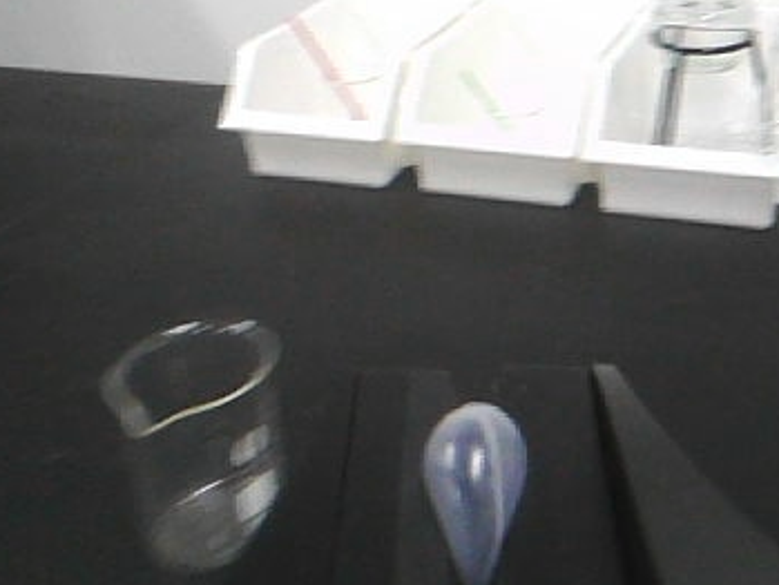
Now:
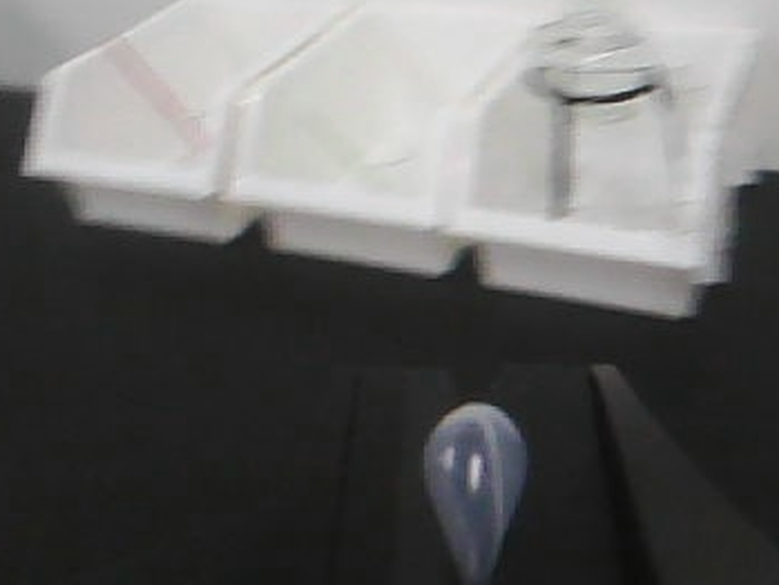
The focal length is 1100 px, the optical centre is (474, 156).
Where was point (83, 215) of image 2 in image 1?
[259, 169]
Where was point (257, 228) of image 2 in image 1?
[410, 172]
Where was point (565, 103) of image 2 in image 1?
[682, 54]
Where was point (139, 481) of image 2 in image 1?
[370, 329]
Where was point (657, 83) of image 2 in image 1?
[754, 41]
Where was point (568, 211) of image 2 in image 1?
[680, 140]
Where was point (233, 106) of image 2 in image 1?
[402, 65]
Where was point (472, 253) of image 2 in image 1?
[593, 184]
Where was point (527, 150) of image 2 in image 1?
[644, 98]
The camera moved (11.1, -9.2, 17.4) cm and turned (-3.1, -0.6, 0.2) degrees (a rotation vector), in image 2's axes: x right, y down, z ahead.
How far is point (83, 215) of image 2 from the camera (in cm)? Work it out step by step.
Same point in image 1: (259, 169)
Lens distortion: small
With the camera's turn undone = (259, 169) rotated by (3.1, 0.6, -0.2) degrees = (271, 110)
Shift in x = 271 − 83 = 188 px
Pixels from centre = 271 − 474 = -203 px
Depth = (focal length × move right − pixels from centre × move ahead) / shift = (1100 × 11.1 − (-203) × 17.4) / 188 = (12210 − (-3532.2)) / 188 = 15742.2 / 188 = 83.7 cm
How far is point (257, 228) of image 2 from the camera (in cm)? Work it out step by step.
Same point in image 1: (410, 172)
Lens distortion: small
With the camera's turn undone = (410, 172) rotated by (3.1, 0.6, -0.2) degrees = (421, 113)
Shift in x = 421 − 257 = 164 px
Pixels from centre = 421 − 474 = -53 px
Depth = (focal length × move right − pixels from centre × move ahead) / shift = (1100 × 11.1 − (-53) × 17.4) / 164 = (12210 − (-922.2)) / 164 = 13132.2 / 164 = 80.1 cm
